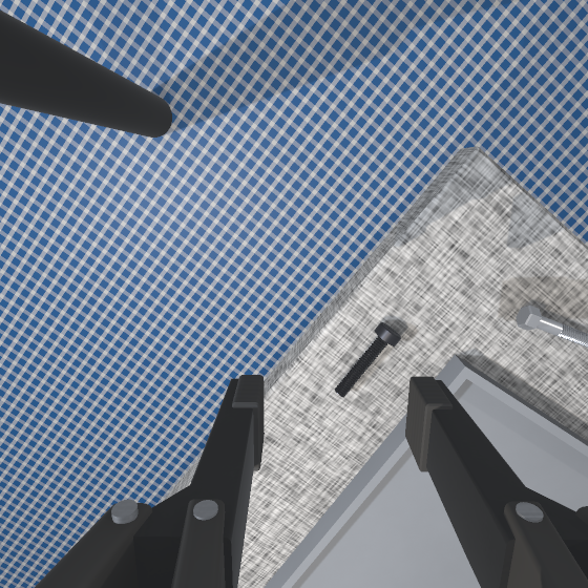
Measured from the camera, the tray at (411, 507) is 0.299 m away.
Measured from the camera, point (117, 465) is 1.234 m away.
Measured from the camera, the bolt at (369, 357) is 0.261 m away.
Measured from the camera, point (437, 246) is 0.254 m away.
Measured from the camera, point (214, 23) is 0.939 m away.
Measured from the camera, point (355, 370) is 0.265 m away.
